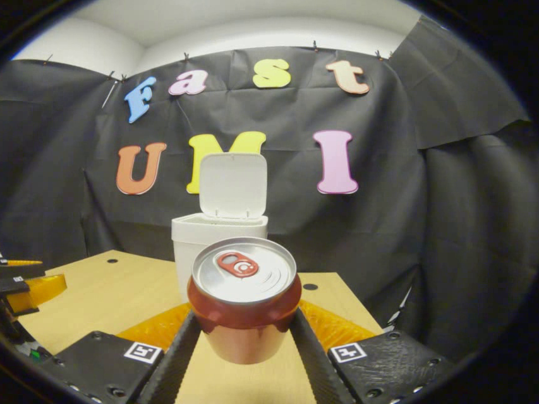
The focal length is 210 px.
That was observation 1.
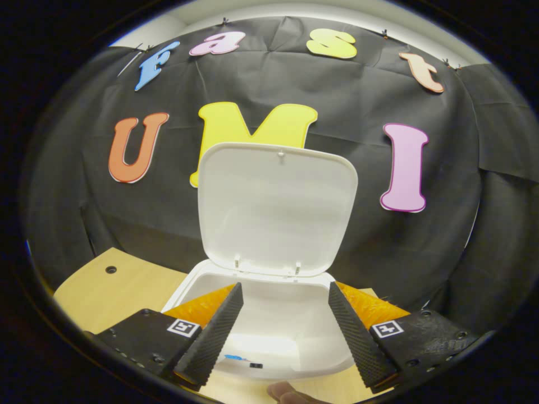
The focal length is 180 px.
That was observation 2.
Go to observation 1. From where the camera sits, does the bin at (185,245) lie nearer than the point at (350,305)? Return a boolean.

True

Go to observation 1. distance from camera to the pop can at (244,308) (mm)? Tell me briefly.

Roughly 87mm.

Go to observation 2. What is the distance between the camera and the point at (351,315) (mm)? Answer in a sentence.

It's 80mm away.

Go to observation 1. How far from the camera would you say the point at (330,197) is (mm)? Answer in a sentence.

It's 773mm away.

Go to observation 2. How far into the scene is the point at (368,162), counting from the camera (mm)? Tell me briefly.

Somewhere near 433mm.

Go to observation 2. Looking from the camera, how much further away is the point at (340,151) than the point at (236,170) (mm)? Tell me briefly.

Roughly 246mm.

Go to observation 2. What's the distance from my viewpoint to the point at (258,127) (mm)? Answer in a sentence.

It's about 460mm away.

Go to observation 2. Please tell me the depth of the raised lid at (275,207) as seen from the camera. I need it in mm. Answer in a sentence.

I'd estimate 215mm.

